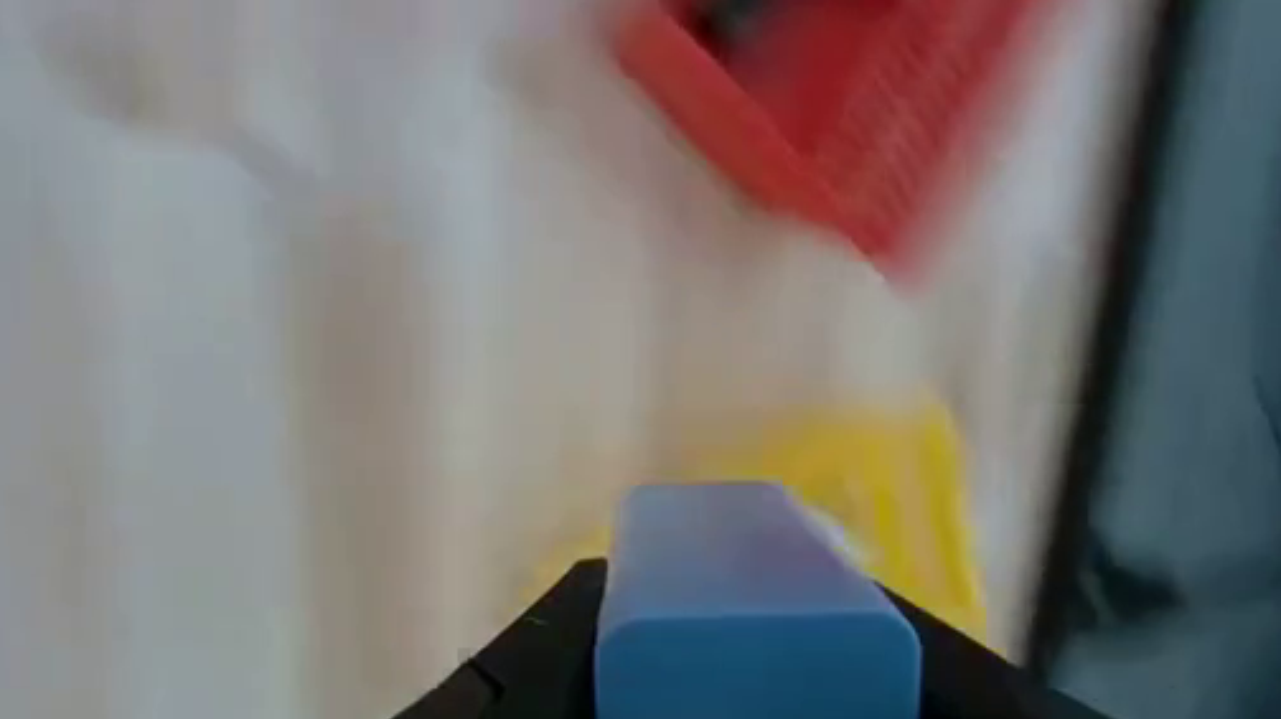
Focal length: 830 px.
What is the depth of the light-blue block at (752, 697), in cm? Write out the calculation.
Actual size ≈ 2.8 cm
Opposite edges: (596, 697), (921, 697)
Apparent size = 921 - 596 = 325 px
Depth = focal length · actual size / apparent size = 830 · 2.8 / 325 = 7.2 cm
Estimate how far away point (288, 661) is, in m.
0.23
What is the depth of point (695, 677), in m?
0.07
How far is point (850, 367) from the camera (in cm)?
32.0
